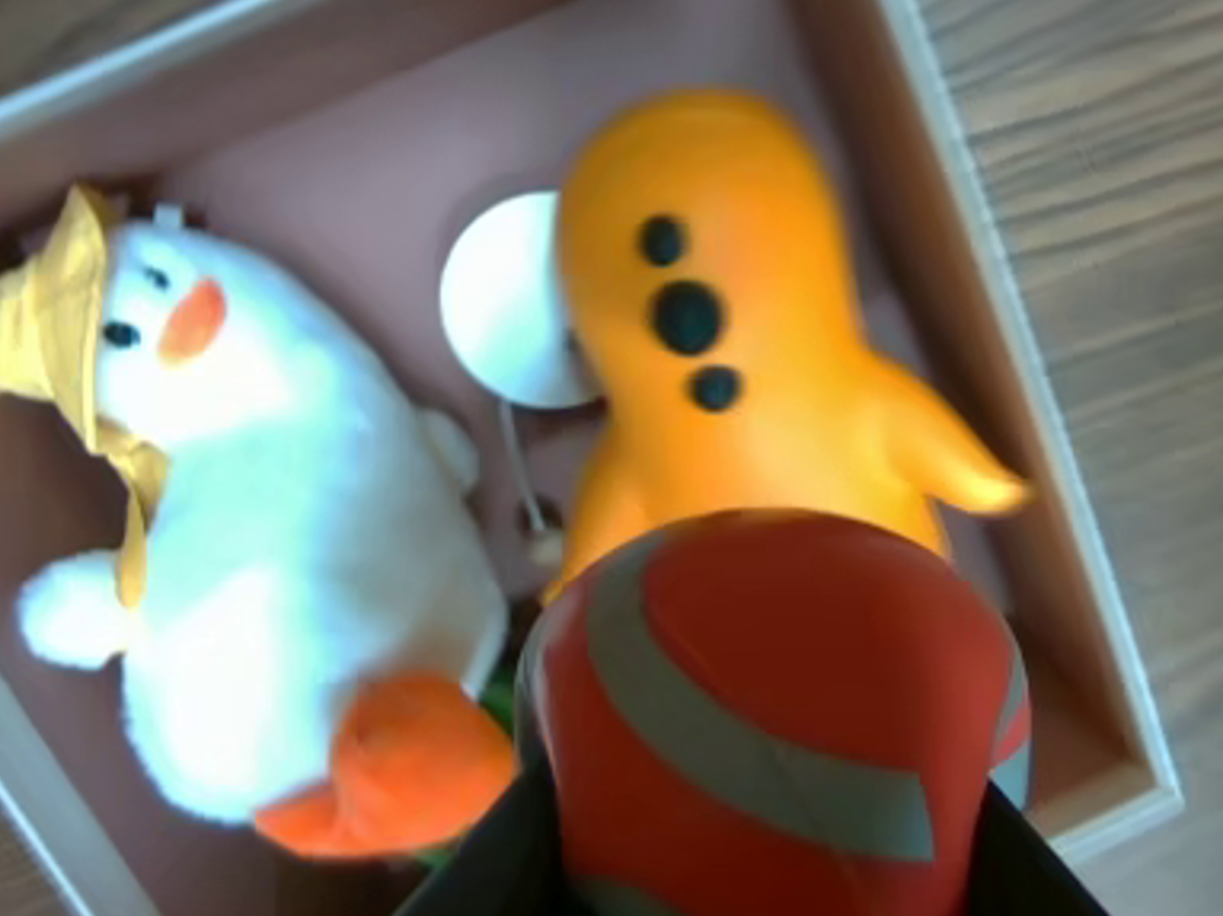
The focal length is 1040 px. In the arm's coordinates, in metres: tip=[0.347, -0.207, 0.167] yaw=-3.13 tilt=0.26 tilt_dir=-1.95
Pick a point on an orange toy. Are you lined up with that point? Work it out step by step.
Orange toy: pixel (771, 419)
Spot straight below the gripper: (760, 810)
Gap right in the picture ≈ 0.011 m
Gap up in the picture ≈ 0.016 m
Picture right, in the arm's axes = (cos(yaw), sin(yaw)) = (cos(-3.13), sin(-3.13)) = (-1.000, -0.012)
Picture up, in the arm's axes = (-sin(yaw), cos(yaw)) = (0.012, -1.000)
Move = gap right * picture right + gap up * picture up = 0.011 * (-1.000, -0.012) + 0.016 * (0.012, -1.000) = (-0.011, -0.016) m
Goal = tip + move = (0.347, -0.207) + (-0.011, -0.016) = (0.336, -0.223) m
Length of the move = sqrt((-0.011)^2 + (-0.016)^2) = 0.019 m
Lined up (within 0.02 m)? 0.019 < 0.02, so yes
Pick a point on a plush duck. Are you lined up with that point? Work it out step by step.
Plush duck: pixel (295, 598)
Spot straight below the gripper: (760, 810)
Gap right in the picture ≈ -0.078 m
Gap up in the picture ≈ -0.018 m (measured parallel to the ground, though from here the point appears above the landing spot)
Picture right, in the arm's axes = (cos(yaw), sin(yaw)) = (cos(-3.13), sin(-3.13)) = (-1.000, -0.012)
Picture up, in the arm's axes = (-sin(yaw), cos(yaw)) = (0.012, -1.000)
Move = gap right * picture right + gap up * picture up = -0.078 * (-1.000, -0.012) + (-0.018) * (0.012, -1.000) = (0.078, 0.019) m
Goal = tip + move = (0.347, -0.207) + (0.078, 0.019) = (0.425, -0.188) m
Length of the move = sqrt(0.078^2 + 0.019^2) = 0.080 m
Lined up (within 0.02 m)? 0.080 >= 0.02, so no
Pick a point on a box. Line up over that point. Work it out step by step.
Box: pixel (378, 94)
Spot straight below the gripper: (760, 810)
Gap right in the picture ≈ -0.074 m
Gap up in the picture ≈ 0.081 m
Picture right, in the arm's axes = (cos(yaw), sin(yaw)) = (cos(-3.13), sin(-3.13)) = (-1.000, -0.012)
Picture up, in the arm's axes = (-sin(yaw), cos(yaw)) = (0.012, -1.000)
Move = gap right * picture right + gap up * picture up = -0.074 * (-1.000, -0.012) + 0.081 * (0.012, -1.000) = (0.075, -0.080) m
Goal = tip + move = (0.347, -0.207) + (0.075, -0.080) = (0.422, -0.287) m
Length of the move = sqrt(0.075^2 + (-0.080)^2) = 0.110 m
Lined up to begin with (within 0.02 m)? 0.110 >= 0.02, so no
